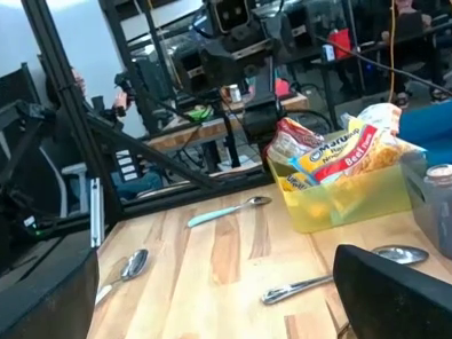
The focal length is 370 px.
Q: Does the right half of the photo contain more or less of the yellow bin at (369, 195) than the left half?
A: more
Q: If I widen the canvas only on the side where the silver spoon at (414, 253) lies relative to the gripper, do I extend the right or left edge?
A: right
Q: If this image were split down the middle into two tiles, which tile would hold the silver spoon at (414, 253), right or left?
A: right
